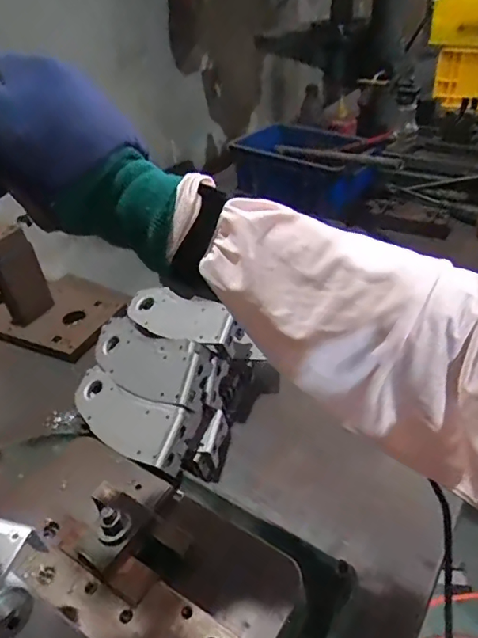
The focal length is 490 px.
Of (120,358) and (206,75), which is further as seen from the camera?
(206,75)

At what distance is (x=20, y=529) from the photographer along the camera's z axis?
340 millimetres

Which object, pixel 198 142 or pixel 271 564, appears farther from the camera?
pixel 198 142

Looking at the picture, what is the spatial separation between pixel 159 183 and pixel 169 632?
1.073 feet

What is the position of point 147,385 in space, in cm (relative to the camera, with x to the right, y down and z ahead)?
(-10.8, 7.8, 57.7)

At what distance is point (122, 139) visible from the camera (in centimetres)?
28.0

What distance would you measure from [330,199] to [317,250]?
86.0 cm

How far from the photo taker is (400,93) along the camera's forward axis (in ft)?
3.495

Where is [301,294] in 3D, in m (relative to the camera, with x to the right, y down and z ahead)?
(0.035, -0.014, 0.275)

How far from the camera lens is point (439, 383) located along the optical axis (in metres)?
0.267

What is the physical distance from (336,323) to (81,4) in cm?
151.0

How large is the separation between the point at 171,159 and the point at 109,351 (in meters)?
1.196

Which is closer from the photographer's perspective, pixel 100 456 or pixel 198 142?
pixel 100 456

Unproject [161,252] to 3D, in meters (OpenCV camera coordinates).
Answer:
(-0.046, -0.039, 0.287)

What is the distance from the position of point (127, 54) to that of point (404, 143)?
0.859 meters

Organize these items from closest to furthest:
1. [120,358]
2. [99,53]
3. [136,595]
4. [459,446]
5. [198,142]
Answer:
[459,446] < [136,595] < [120,358] < [99,53] < [198,142]

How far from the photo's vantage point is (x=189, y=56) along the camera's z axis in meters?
1.489

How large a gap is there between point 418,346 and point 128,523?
0.965 feet

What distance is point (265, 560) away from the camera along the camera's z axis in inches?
17.11

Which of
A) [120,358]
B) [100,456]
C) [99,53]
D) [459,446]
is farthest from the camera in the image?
[99,53]

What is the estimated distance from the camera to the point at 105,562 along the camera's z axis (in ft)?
1.304

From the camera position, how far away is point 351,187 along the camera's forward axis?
1026mm

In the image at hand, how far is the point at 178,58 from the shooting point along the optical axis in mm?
1507
